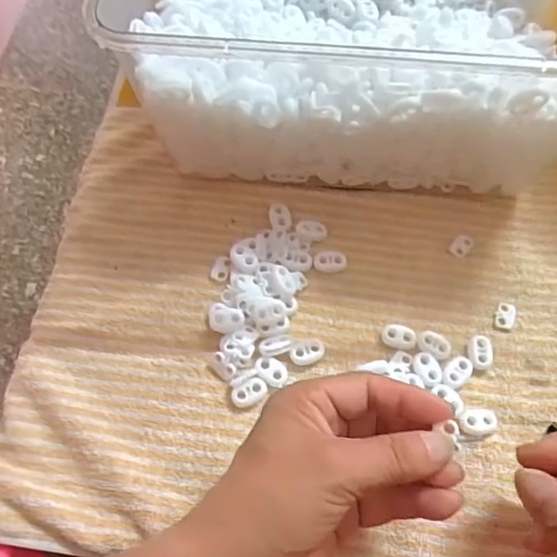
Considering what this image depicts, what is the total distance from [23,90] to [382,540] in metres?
1.167

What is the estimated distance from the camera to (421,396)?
0.260 metres

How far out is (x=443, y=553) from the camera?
11.56 inches

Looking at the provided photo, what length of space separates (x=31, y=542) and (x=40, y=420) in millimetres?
67

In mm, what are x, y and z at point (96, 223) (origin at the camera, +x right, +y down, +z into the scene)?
(-128, -39, 387)

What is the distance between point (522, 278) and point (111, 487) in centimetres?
29.8

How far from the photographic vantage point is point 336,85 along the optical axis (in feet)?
1.076

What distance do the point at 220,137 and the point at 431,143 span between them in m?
0.134

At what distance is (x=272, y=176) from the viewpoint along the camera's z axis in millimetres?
387

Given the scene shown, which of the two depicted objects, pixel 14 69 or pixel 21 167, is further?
pixel 14 69

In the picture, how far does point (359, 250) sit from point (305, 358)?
91mm

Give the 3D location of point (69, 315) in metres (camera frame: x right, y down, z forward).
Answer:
(-0.137, 0.024, 0.359)

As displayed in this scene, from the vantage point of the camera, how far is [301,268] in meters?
0.372

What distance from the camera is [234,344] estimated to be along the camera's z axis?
0.339 m

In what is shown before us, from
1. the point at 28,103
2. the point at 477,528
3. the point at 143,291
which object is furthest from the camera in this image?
the point at 28,103

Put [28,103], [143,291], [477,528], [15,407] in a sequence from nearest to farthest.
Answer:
[477,528] → [15,407] → [143,291] → [28,103]

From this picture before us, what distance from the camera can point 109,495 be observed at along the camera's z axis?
0.997ft

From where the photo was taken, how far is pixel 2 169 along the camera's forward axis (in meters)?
1.050

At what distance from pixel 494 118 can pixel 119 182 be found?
0.848 ft

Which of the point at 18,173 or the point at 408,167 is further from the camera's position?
the point at 18,173

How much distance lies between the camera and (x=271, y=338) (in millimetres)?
344

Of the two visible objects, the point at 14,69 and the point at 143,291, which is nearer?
the point at 143,291

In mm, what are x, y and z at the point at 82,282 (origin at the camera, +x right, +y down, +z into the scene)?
(-132, 3, 369)
